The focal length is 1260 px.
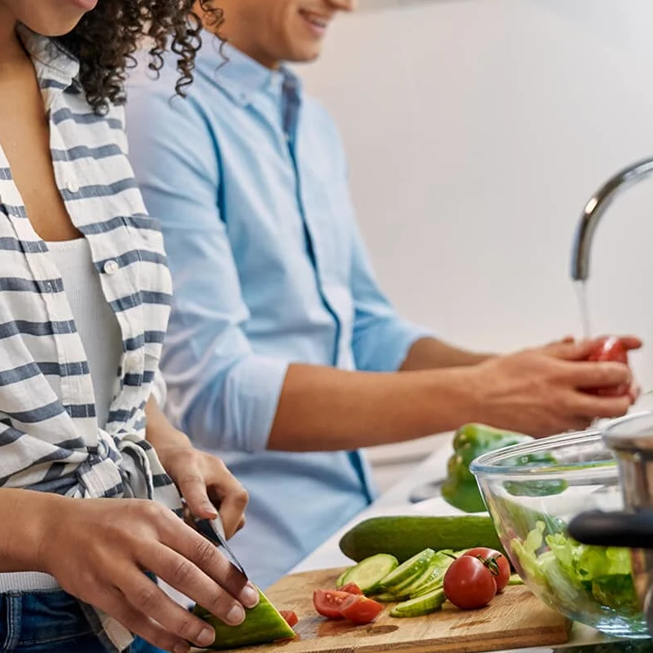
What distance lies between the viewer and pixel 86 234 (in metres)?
1.14

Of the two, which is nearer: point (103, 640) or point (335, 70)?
point (103, 640)

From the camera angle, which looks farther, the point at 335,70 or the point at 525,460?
the point at 335,70

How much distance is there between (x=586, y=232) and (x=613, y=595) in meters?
1.00

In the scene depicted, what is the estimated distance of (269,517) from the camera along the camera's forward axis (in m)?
1.72

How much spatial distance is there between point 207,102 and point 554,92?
1.29 metres

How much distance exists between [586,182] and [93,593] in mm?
2145

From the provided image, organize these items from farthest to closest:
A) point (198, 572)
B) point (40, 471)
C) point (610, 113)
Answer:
point (610, 113), point (40, 471), point (198, 572)

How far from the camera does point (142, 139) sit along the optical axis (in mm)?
1659

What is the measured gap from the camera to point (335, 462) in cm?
183

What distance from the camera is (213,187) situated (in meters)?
1.71

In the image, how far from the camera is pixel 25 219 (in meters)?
1.07

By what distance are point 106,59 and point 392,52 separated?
173 cm

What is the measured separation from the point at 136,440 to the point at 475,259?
187 centimetres

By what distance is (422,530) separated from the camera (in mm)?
1205

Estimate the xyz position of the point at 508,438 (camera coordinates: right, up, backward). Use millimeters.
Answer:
(231, -142, -1619)

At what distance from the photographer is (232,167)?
68.6 inches

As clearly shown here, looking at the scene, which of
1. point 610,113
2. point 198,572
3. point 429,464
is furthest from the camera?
point 610,113

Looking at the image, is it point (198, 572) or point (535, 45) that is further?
point (535, 45)

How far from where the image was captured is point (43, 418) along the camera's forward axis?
3.38ft

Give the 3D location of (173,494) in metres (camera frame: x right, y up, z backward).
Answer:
(-0.14, -0.15, -1.16)

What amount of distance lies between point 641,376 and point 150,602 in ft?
6.80

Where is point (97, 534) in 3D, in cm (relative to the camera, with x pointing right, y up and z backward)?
(-16, -15, -89)
